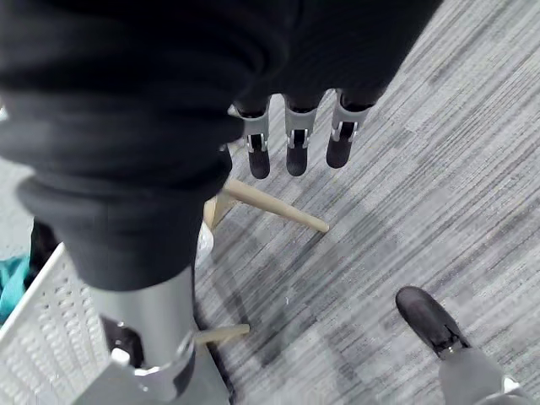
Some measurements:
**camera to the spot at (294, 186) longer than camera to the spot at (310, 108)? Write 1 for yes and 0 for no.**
1

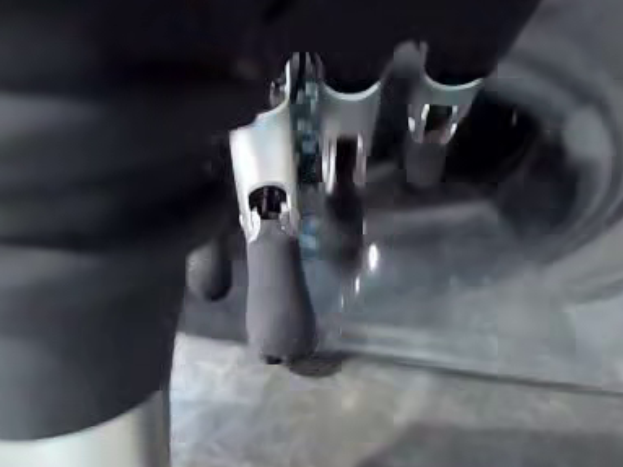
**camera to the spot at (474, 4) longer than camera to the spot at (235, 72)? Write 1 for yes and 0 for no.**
1

